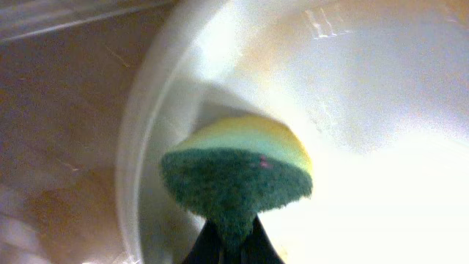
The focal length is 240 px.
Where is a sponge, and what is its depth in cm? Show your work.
Position in the image: (237, 171)
Edge pixels: (204, 127), (267, 209)
Size in pixels = √((267 - 204)² + (209 - 127)²) = 103 px
Actual size ≈ 3.7 cm
Depth = focal length × actual size / size in pixels = 240 × 3.7 / 103 = 8.6 cm
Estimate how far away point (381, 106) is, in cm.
9.3
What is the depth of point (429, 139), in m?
0.099
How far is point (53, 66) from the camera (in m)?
0.077
